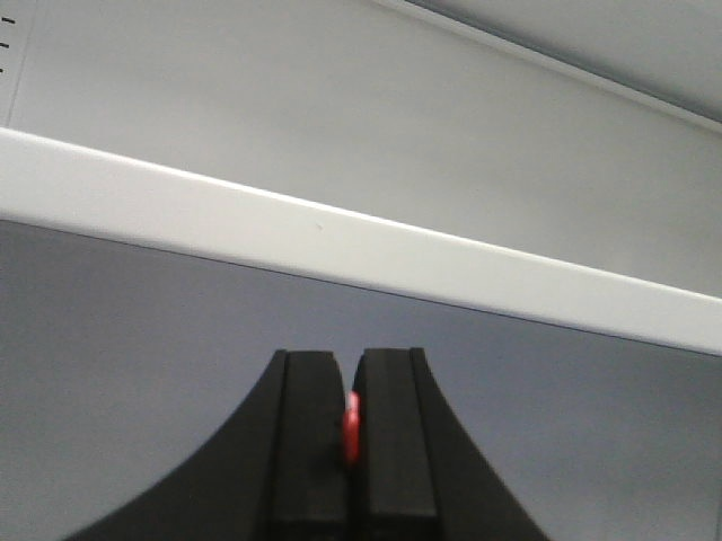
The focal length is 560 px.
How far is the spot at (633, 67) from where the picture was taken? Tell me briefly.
Around 22.7 inches.

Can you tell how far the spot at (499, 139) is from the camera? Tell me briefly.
Maybe 22.8 inches.

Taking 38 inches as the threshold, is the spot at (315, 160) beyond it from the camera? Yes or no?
no

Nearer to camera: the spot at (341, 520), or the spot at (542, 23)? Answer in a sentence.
That's the spot at (341, 520).

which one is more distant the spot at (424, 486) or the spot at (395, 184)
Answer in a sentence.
The spot at (395, 184) sits farther back.

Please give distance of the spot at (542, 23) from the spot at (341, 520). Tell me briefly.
Straight line: 21.5 inches.

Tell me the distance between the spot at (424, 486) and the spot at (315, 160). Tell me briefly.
Best guess: 18.0 inches.

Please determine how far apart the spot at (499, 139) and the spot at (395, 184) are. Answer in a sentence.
My estimate is 5.1 inches.

